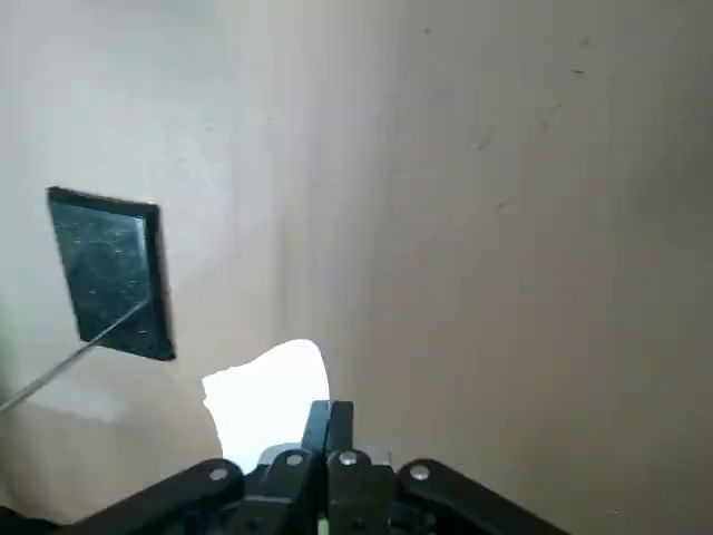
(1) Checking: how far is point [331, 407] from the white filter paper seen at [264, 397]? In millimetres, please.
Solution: Looks like 46 millimetres.
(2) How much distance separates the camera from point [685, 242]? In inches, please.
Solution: I'd estimate 14.4 inches.
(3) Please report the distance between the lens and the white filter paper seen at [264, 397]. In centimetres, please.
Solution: 17.6 centimetres or so.
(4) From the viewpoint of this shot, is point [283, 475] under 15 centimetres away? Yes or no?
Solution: yes
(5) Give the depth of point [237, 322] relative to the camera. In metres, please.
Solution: Approximately 0.508 metres.
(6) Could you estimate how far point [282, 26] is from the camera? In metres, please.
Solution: 0.359 metres from the camera.
